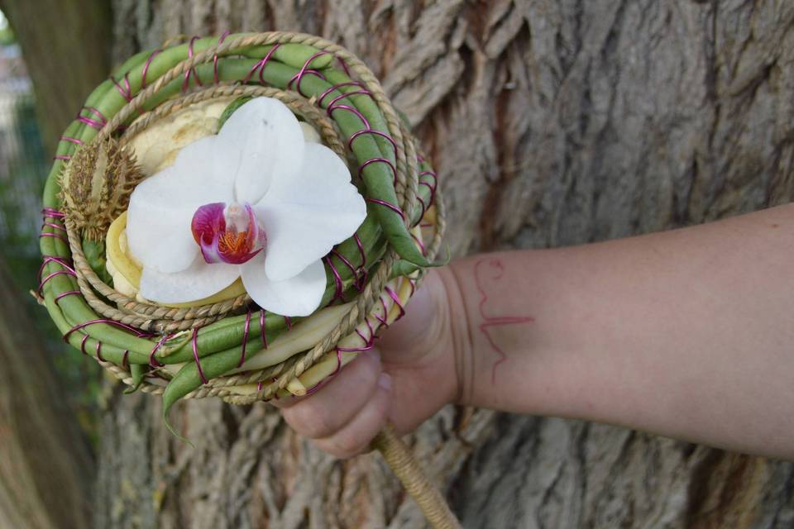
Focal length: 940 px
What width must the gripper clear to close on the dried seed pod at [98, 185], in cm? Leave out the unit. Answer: 2.9
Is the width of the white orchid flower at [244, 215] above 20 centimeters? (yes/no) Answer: No.
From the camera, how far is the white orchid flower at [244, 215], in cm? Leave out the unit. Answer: 35.7
